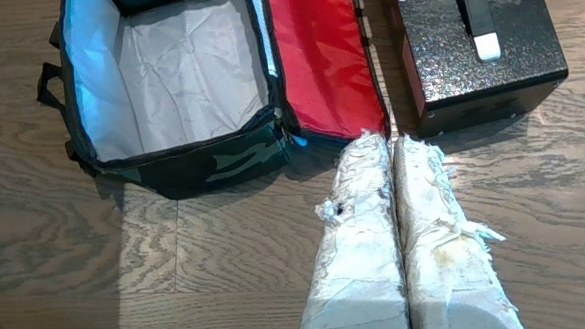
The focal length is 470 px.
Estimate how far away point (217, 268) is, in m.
0.611
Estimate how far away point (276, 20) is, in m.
0.533
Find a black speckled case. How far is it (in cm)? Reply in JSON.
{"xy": [469, 92], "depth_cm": 49.3}
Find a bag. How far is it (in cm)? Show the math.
Position in the image: (215, 70)
Edge pixels: (37, 92), (359, 16)
Apparent span = sqrt((359 - 37)**2 + (92 - 16)**2) = 331 px
Actual span ~ 47.0 cm
Distance from the camera = focal length * actual span / apparent span = 470 * 47.0 / 331 = 66.7 cm
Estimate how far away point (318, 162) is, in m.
0.629
